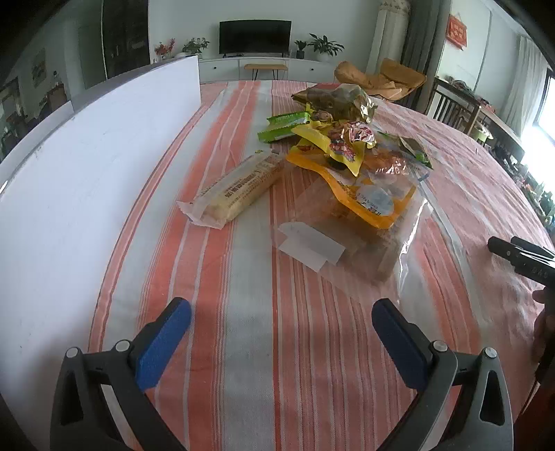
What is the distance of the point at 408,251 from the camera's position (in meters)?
0.149

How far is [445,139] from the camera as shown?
1.199ft

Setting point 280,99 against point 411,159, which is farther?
point 280,99

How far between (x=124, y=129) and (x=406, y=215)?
9.22 inches

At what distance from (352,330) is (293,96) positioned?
13.57 inches

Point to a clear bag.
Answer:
(364, 236)

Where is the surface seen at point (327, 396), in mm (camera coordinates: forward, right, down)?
(87, 25, 83)

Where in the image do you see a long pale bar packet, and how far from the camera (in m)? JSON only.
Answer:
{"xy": [239, 187], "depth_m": 0.153}

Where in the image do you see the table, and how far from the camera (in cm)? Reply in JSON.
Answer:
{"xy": [242, 312], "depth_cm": 11.4}

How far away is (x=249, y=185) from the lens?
156 millimetres

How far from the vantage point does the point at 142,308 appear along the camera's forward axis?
0.107m

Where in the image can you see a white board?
(86, 173)

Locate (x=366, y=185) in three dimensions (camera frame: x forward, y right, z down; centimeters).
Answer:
(15.5, 6.7, -4.1)

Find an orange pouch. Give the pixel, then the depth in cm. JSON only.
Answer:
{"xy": [368, 194], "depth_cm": 14.8}

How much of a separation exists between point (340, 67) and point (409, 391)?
228.1cm

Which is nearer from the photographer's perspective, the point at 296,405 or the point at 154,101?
the point at 296,405

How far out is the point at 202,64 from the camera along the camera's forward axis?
1857mm

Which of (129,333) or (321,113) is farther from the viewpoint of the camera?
(321,113)

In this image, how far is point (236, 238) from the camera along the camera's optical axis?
144 millimetres

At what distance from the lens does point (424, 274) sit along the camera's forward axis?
136 millimetres

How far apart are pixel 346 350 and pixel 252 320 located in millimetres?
55

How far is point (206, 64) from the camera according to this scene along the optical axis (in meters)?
1.861
